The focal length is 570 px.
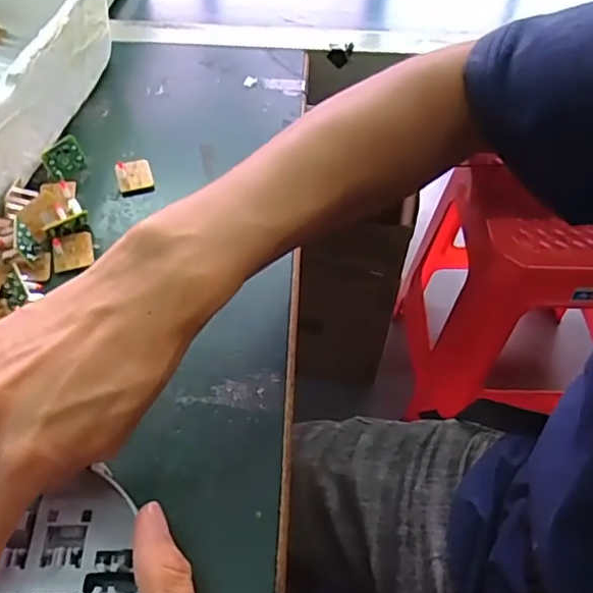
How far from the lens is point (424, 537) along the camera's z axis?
0.471m

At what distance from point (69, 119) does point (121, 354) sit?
28.9 centimetres

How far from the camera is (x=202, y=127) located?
0.461 m

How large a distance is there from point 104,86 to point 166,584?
1.352ft

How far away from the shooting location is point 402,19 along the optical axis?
113.9 centimetres

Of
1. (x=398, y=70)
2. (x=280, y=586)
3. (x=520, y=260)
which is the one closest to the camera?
(x=280, y=586)

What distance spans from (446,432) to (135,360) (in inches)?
14.91

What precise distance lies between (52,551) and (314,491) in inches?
12.34

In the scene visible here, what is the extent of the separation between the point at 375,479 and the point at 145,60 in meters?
0.432

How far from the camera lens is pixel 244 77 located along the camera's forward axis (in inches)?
19.90

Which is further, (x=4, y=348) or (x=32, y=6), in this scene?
(x=32, y=6)

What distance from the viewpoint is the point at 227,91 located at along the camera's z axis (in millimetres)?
495

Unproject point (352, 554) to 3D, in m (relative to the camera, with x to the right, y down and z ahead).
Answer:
(0.049, 0.226, 0.495)

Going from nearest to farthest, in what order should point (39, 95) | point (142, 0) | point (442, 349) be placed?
point (39, 95) → point (142, 0) → point (442, 349)

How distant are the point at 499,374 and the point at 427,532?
2.702 ft

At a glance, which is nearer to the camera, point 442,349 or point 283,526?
point 283,526

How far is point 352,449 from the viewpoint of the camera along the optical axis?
1.764 ft

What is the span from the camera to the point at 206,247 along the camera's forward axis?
0.846ft

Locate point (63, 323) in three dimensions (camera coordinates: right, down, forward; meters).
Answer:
(-0.095, 0.011, 0.236)

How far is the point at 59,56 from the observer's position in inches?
16.28

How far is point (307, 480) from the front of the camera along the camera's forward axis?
0.536 meters

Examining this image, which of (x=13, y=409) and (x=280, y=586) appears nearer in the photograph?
(x=13, y=409)

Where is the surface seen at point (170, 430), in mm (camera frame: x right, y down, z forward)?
(-68, 73, 310)
